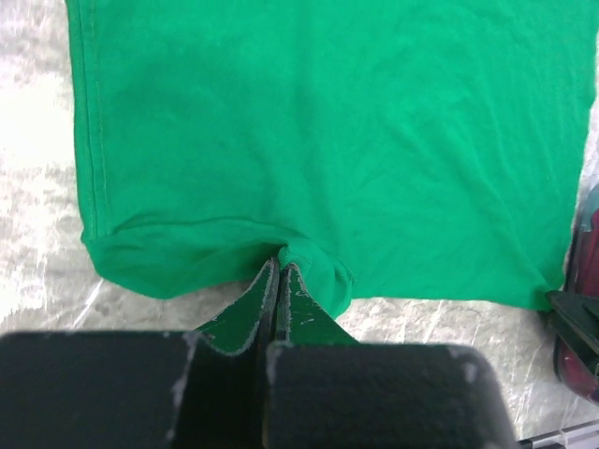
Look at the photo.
Measured from the camera, the spot at pixel (293, 290) is 0.109 m away.
From where the picture was taken, the spot at pixel (538, 230) is about 0.461 m away.
Between the spot at pixel (184, 29) and the spot at pixel (518, 26), the nearer to the camera turns out to be the spot at pixel (184, 29).
Between the spot at pixel (470, 226) and the spot at pixel (375, 42), the more distant from the lens is the spot at pixel (470, 226).
Along the camera's viewing axis, the spot at pixel (509, 225) is 0.405 m out.
From the spot at pixel (293, 290) to the spot at pixel (184, 29) it is 0.190 m.
